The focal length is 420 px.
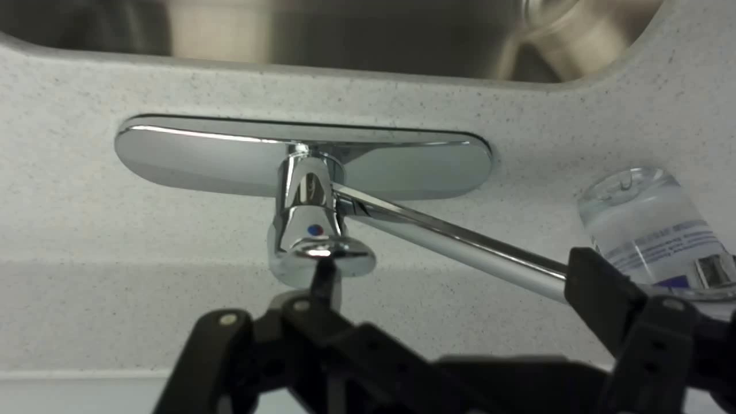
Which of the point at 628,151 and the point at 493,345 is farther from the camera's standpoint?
the point at 493,345

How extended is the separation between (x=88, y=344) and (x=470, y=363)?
0.350 metres

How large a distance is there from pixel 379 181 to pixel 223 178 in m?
0.109

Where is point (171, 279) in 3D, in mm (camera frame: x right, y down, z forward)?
(-176, 64, 376)

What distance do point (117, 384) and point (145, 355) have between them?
29 millimetres

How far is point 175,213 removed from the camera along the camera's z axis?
1.100 feet

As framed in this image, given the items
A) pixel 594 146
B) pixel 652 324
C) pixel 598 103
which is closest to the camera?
pixel 652 324

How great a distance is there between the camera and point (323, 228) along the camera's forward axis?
23.7 cm

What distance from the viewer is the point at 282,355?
114mm

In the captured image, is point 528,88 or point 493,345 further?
point 493,345

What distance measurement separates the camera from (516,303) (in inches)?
15.65

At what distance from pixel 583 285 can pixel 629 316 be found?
0.024 meters

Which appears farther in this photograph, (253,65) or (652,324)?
(253,65)

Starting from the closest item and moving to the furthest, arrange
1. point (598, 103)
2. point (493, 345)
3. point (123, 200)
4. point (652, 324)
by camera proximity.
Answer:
point (652, 324), point (598, 103), point (123, 200), point (493, 345)

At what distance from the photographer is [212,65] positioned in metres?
0.244

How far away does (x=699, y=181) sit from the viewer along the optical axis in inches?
13.22

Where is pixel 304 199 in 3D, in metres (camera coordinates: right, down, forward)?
(-0.039, -0.005, 0.252)

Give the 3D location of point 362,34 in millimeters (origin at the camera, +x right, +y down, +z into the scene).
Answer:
(-6, -147, 356)

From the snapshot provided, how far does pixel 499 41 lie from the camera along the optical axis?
1.186 ft

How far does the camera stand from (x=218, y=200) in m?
0.328

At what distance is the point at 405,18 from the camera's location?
0.365m

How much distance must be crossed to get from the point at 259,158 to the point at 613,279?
0.218m

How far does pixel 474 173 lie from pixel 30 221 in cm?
34.8
